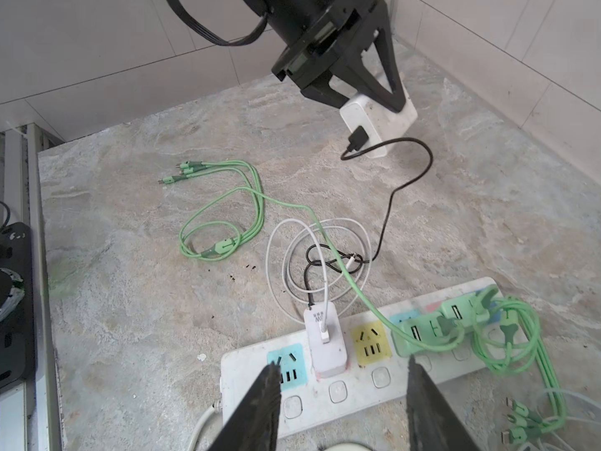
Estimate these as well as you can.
Input: Counting pixel columns from the left edge, does the green adapter at <433, 326> come after the middle column?
Output: Yes.
Input: If the seated white adapter at <325, 342> were mistakenly moved to exactly where the green adapter at <433, 326> is, would it shift to the left or right?
Output: Right.
